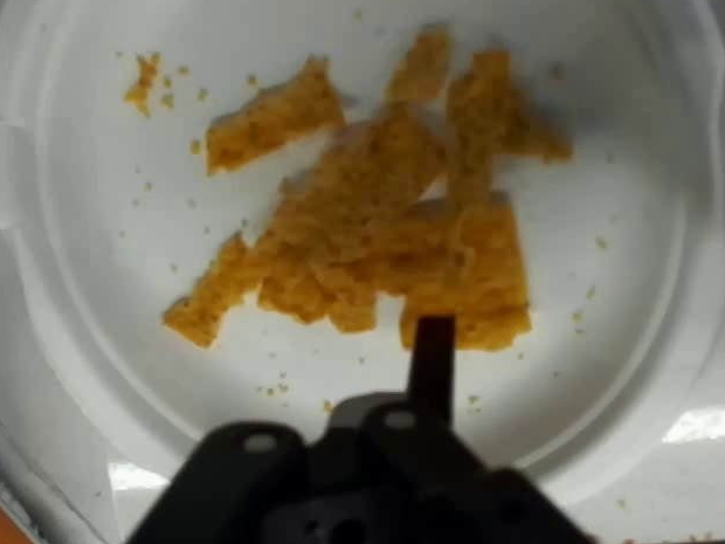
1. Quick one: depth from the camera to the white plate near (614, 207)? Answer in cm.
16.4
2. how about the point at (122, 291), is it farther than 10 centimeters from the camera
yes
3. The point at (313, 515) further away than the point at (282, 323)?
no
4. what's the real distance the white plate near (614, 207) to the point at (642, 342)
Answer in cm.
2.7
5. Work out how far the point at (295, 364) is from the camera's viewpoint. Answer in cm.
19.4
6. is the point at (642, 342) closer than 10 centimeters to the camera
no
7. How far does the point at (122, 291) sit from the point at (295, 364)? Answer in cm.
4.1
